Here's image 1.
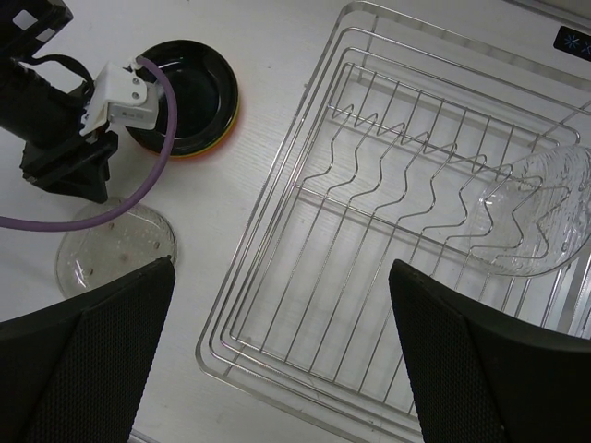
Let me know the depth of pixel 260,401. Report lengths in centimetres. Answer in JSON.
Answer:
{"estimate_cm": 43}
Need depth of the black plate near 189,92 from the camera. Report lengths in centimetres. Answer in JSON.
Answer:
{"estimate_cm": 46}
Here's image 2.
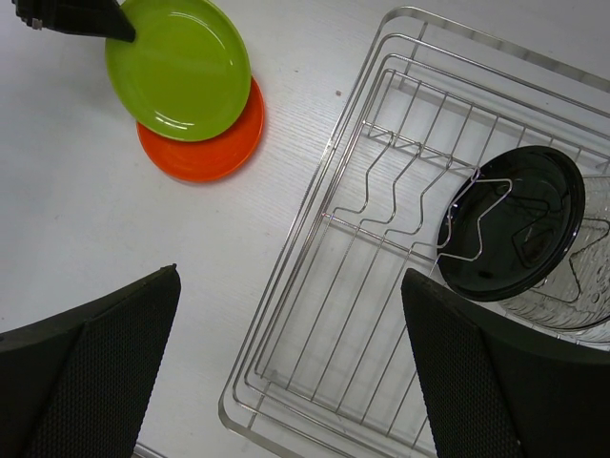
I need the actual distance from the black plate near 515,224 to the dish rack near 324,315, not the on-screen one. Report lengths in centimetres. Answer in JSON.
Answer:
{"estimate_cm": 22}
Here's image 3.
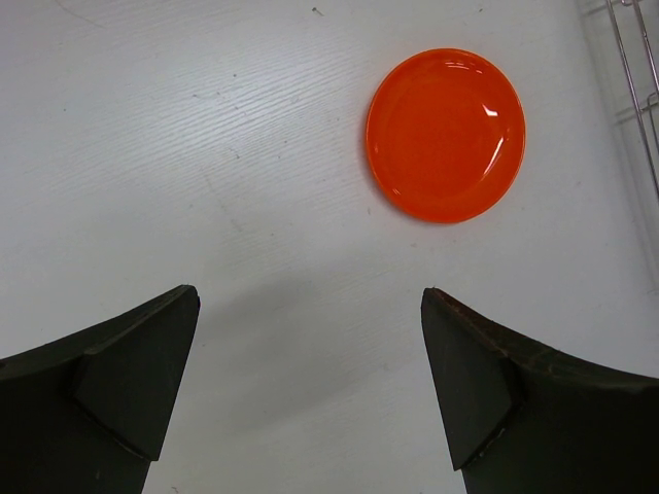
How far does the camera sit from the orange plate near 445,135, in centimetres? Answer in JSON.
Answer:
{"estimate_cm": 36}
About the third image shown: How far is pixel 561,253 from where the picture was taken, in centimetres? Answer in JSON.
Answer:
{"estimate_cm": 41}
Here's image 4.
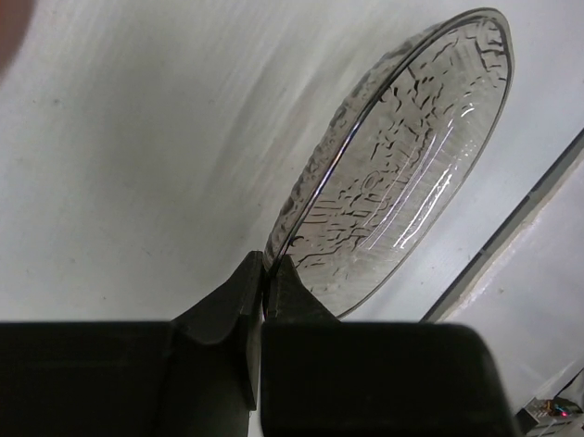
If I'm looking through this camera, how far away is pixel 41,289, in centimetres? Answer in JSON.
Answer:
{"estimate_cm": 15}
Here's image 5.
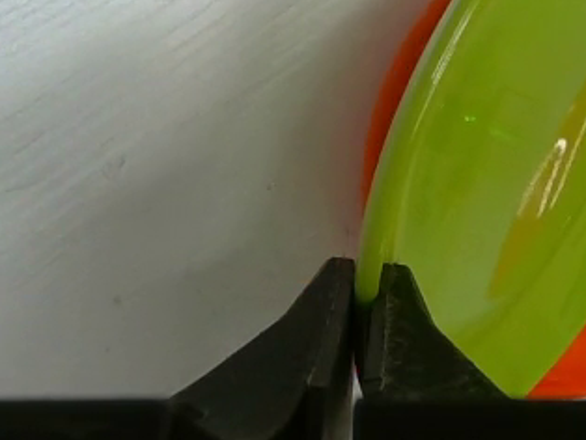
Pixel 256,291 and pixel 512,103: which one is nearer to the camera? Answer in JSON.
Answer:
{"estimate": "pixel 512,103"}
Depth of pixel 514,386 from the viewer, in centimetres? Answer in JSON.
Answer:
{"estimate_cm": 21}
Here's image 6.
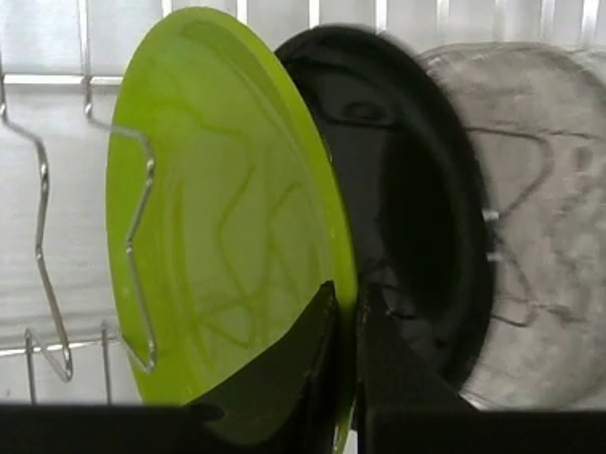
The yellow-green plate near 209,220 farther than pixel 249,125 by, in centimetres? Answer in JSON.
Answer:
{"estimate_cm": 3}
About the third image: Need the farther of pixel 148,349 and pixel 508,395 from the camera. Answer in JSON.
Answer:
{"estimate": "pixel 148,349"}
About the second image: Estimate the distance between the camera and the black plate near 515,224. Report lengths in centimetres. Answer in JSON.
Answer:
{"estimate_cm": 33}
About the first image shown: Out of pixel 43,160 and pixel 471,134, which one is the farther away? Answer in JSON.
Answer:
{"estimate": "pixel 471,134"}
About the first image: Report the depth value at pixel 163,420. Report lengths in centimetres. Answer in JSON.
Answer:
{"estimate_cm": 43}
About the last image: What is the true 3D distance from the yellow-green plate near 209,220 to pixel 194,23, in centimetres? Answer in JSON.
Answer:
{"estimate_cm": 7}
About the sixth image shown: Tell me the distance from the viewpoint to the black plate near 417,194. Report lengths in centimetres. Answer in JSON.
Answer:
{"estimate_cm": 20}
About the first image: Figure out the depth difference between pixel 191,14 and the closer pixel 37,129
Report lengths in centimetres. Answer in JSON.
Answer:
{"estimate_cm": 16}
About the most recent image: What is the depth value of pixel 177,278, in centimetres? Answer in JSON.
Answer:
{"estimate_cm": 23}
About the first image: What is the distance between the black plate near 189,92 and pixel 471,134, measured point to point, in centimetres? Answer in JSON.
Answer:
{"estimate_cm": 36}
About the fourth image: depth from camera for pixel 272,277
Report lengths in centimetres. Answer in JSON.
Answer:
{"estimate_cm": 11}
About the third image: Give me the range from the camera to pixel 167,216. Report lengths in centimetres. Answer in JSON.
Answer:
{"estimate_cm": 34}
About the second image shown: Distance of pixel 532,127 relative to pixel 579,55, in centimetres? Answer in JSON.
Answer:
{"estimate_cm": 9}
